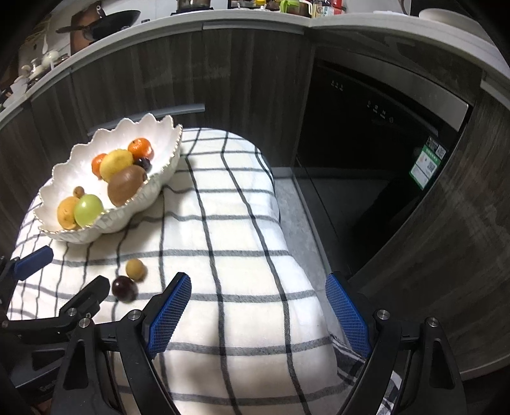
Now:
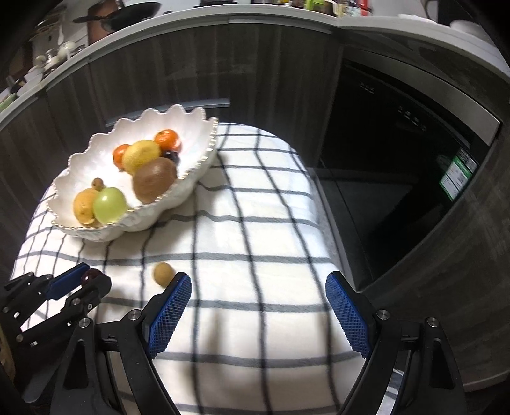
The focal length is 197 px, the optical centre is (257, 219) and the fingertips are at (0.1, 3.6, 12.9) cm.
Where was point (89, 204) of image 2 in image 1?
[71, 210]
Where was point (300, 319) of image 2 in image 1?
[257, 309]
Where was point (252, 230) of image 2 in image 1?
[214, 227]
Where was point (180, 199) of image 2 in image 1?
[148, 202]
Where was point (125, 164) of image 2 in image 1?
[102, 172]
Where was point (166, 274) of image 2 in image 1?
[137, 270]
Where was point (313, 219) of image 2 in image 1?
[273, 215]
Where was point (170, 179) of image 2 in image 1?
[138, 184]
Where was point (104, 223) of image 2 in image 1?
[83, 226]
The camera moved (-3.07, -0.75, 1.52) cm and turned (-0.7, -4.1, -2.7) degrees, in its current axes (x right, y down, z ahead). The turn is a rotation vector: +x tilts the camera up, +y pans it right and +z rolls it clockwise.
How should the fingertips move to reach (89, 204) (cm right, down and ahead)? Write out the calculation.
Match in image 1: (71, 210)
Lens distortion: too large to triangulate
Depth ~ 18.5 cm
Right of the camera ~ -21.9 cm
Down from the camera ~ -2.0 cm
Offset = (right, down, depth) - fingertips = (-21.9, -2.0, 18.5) - (0.1, 3.6, 12.9) = (-22.0, -5.6, 5.6) cm
Between the fingers? no
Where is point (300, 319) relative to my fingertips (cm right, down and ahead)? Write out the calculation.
Match in image 1: (257, 309)
Lens distortion: too large to triangulate
Depth ~ 16.2 cm
Right of the camera ~ 3.9 cm
Down from the camera ~ 9.2 cm
Offset = (right, down, depth) - fingertips = (3.9, 9.2, 16.2) - (0.1, 3.6, 12.9) = (3.8, 5.6, 3.3) cm
Between the fingers? no
